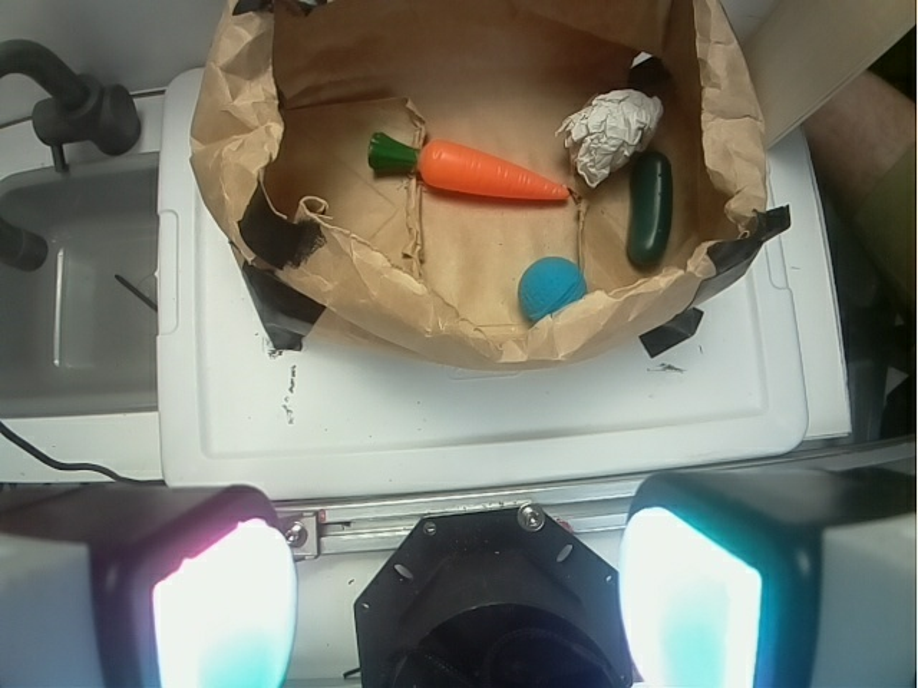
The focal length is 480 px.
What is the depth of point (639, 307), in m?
0.188
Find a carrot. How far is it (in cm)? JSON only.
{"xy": [481, 169], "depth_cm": 28.5}
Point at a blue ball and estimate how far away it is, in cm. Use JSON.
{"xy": [550, 285], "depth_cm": 26.9}
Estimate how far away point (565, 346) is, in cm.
18.8
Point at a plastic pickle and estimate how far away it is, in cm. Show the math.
Location: (649, 209)
Opposite edges: (630, 210), (671, 212)
Span in the image = √((671 - 630)² + (212 - 210)²) = 41 px
Real span ≈ 2.4 cm
Depth = focal length · real span / span in the image = 480 · 2.4 / 41 = 28.1 cm
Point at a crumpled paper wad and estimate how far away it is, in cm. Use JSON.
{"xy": [611, 135], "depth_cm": 25.8}
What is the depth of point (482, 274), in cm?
29.5
